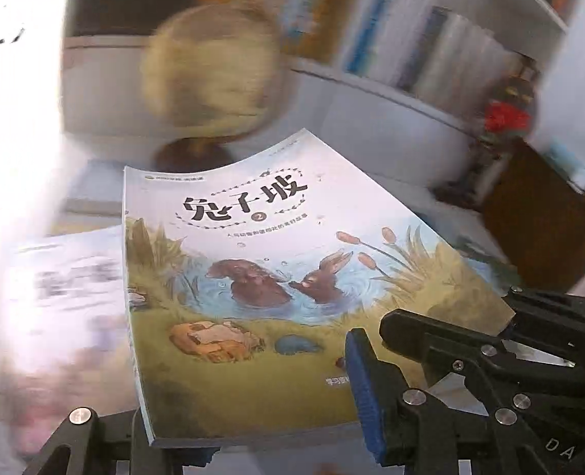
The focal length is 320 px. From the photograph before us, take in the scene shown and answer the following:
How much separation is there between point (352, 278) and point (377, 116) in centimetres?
50.5

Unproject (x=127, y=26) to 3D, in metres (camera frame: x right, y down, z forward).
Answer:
(-0.266, -0.347, 0.373)

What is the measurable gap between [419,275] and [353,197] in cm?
7.0

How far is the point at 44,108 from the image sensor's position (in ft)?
1.498

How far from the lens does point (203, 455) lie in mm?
64

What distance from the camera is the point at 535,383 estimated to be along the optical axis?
0.250 ft

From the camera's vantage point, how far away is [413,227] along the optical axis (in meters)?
0.175

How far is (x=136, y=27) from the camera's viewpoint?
379mm

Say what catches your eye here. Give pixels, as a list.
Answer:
- rabbit picture book [255,282]

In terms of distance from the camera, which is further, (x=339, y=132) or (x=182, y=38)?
(x=339, y=132)

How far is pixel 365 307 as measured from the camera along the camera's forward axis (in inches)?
5.63

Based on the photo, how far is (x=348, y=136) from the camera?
59.2cm

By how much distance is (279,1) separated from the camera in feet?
1.404

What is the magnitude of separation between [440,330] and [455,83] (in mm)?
665

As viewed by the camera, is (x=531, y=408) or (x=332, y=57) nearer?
(x=531, y=408)

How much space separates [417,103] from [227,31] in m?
0.417

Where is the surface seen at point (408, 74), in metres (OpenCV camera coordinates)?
(0.237, -0.340, 0.555)

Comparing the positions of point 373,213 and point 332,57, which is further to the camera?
point 332,57
